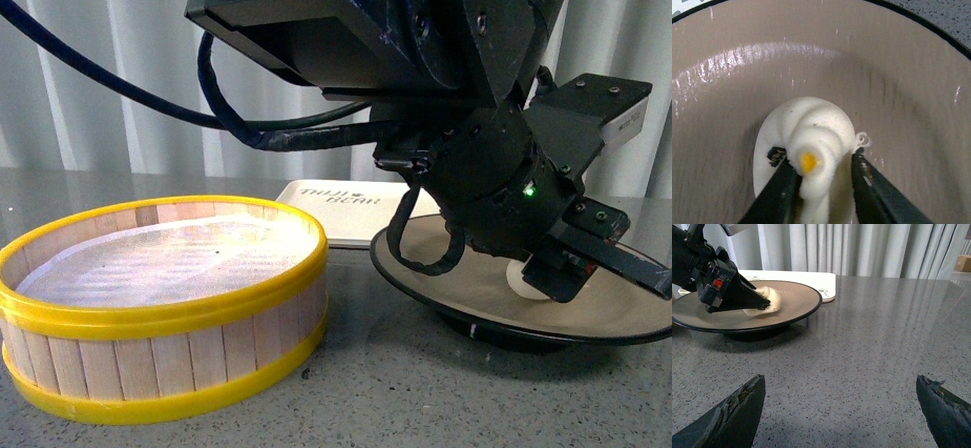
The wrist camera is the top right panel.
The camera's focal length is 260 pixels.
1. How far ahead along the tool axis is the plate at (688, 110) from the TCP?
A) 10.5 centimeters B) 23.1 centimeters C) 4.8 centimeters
C
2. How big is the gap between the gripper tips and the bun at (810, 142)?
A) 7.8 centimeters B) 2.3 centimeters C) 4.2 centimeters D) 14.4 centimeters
B
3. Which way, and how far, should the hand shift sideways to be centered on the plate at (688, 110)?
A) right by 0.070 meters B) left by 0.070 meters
B
